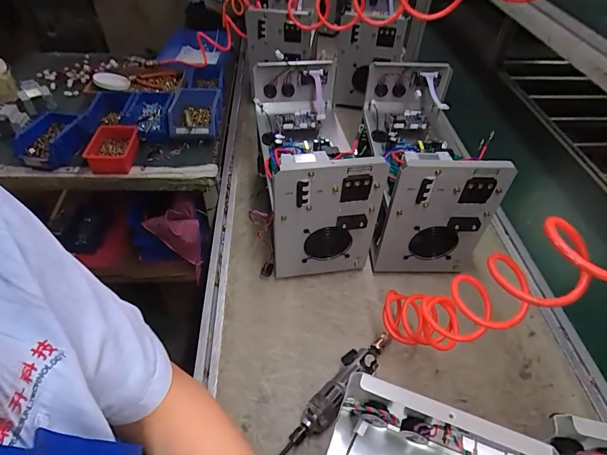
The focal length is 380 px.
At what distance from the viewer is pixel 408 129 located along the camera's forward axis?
0.807m

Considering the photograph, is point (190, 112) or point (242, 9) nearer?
point (190, 112)

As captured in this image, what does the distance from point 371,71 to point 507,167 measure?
0.445 metres

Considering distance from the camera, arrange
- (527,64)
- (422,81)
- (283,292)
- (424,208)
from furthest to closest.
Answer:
(527,64) → (422,81) → (283,292) → (424,208)

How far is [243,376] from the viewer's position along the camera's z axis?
619mm

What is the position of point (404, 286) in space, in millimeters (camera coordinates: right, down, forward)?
(204, 120, 768)

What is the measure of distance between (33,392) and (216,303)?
508 mm

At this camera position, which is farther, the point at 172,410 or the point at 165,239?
the point at 165,239

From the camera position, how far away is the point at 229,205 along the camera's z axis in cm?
90.8

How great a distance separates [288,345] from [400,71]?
620 millimetres

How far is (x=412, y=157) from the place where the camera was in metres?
0.605

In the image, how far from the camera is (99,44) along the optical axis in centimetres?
206.8

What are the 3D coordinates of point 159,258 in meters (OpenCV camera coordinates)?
(-0.441, 0.096, 1.159)

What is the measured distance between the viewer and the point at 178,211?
1079 millimetres

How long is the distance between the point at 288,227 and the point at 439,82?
0.475 metres

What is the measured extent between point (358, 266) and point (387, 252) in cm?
6.8

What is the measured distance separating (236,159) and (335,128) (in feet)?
1.108

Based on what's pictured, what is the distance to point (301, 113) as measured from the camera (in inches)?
32.57

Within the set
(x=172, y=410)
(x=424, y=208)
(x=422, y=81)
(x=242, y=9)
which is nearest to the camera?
(x=172, y=410)

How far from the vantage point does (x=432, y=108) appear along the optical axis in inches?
33.78

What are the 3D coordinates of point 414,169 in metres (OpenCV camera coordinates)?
(0.168, -0.089, 0.576)

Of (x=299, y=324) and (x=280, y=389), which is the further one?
(x=299, y=324)

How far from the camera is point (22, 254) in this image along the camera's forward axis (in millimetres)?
216
